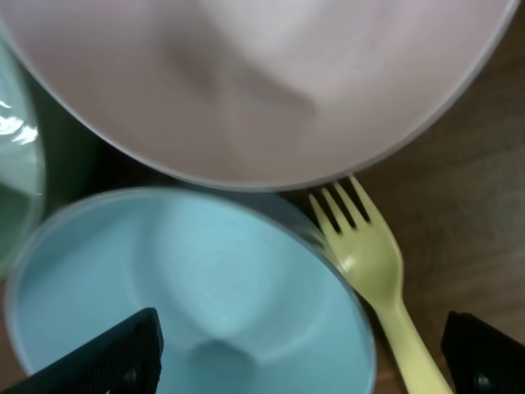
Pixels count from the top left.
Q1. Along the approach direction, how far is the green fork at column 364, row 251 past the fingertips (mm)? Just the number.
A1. 52

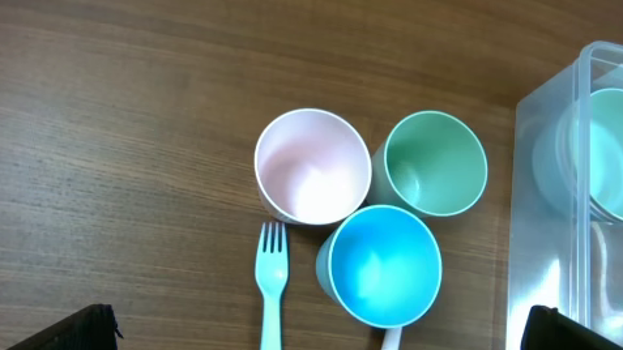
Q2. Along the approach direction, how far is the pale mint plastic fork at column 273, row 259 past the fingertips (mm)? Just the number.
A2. 196

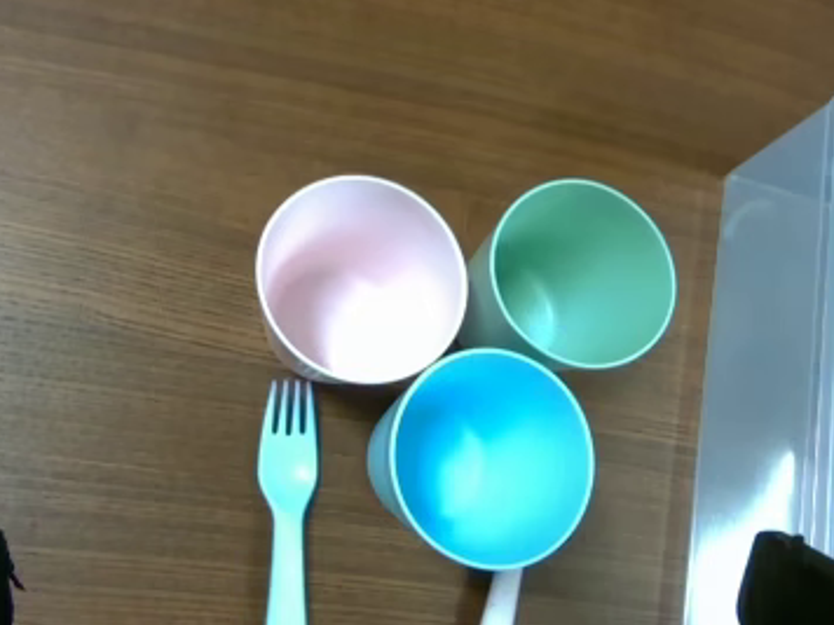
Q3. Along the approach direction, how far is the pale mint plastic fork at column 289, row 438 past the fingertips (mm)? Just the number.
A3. 197

